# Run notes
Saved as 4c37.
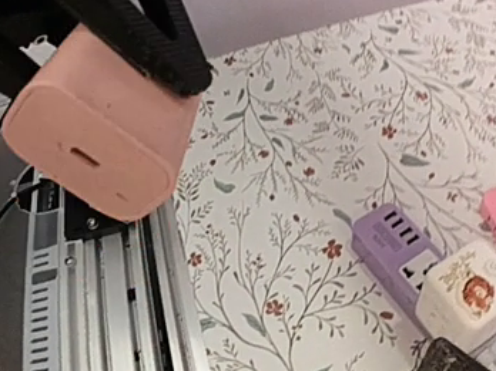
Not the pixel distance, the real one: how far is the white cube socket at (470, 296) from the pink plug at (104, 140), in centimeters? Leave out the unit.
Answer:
27.9
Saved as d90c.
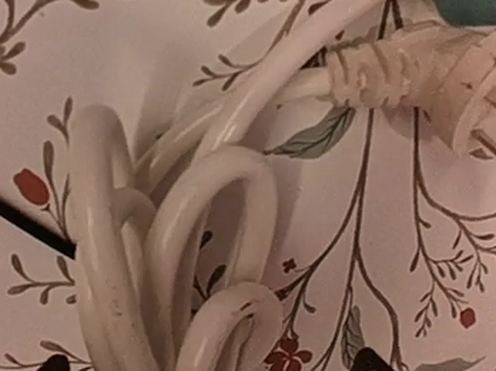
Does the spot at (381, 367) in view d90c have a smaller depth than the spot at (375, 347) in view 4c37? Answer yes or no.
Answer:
Yes
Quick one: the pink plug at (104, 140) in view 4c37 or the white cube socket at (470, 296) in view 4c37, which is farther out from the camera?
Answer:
white cube socket
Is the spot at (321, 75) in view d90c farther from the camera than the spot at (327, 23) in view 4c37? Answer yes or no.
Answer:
No
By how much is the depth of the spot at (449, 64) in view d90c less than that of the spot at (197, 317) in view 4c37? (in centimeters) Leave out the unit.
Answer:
31.7
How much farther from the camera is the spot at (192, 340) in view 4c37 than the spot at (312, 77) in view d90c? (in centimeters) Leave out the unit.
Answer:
28.8
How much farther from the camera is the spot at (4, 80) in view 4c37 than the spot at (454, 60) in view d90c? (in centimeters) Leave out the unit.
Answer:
2.1
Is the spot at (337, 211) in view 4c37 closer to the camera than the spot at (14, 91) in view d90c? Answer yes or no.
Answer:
No
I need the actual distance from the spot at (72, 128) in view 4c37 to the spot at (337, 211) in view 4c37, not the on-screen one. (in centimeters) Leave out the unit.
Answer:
39.3
